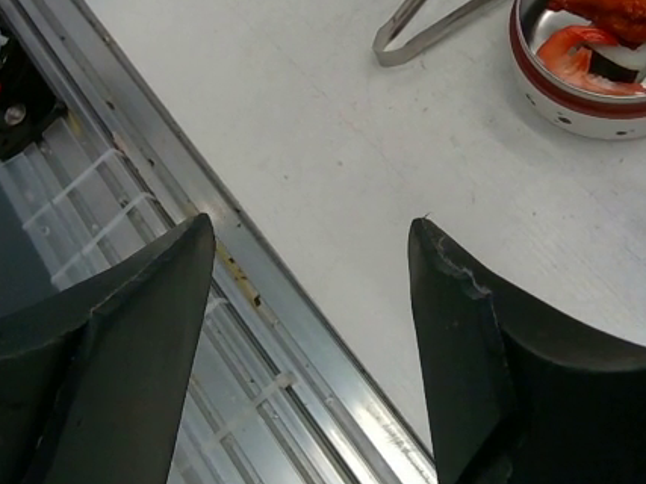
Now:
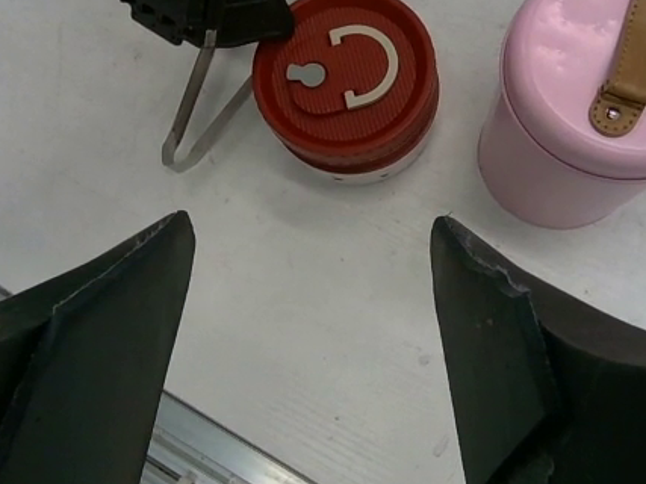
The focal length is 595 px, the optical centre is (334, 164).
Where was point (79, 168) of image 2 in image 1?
[285, 34]
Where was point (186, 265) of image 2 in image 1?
on the gripper
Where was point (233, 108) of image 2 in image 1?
[460, 17]
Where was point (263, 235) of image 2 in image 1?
[453, 158]
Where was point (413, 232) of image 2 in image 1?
[631, 212]
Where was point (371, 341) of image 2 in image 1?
hidden
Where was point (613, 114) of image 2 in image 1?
out of view
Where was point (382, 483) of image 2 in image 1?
hidden
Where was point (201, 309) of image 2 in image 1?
[360, 212]
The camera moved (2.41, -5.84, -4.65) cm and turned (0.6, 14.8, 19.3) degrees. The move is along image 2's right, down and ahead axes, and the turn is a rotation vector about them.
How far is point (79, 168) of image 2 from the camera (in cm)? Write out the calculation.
In image 1: (285, 34)
Lens distortion: small
Without the rotation = (285, 34) rotated by (-0.6, -14.8, -19.3) degrees = (83, 84)
Disparity in y = 84 - 168 = -84 px
Pixels from centre = 84 - 164 = -80 px
Depth = (focal length × move down - pixels from centre × move ahead) / disparity = (595 × (-5.84) - (-80) × (-4.65)) / (-84) = (-3474.8 - 372) / (-84) = -3846.8 / (-84) = 45.8 cm
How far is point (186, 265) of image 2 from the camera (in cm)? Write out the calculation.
In image 1: it moves with the camera, so can't triangulate
Estimated depth ≈ 15.1 cm
